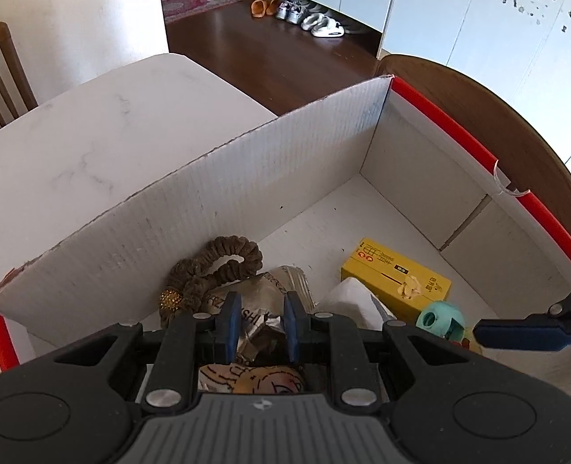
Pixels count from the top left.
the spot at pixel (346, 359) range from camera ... 7.7 centimetres
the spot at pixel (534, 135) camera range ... 32.7 centimetres
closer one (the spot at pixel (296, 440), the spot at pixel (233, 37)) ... the spot at pixel (296, 440)
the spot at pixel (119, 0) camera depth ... 78.9 centimetres
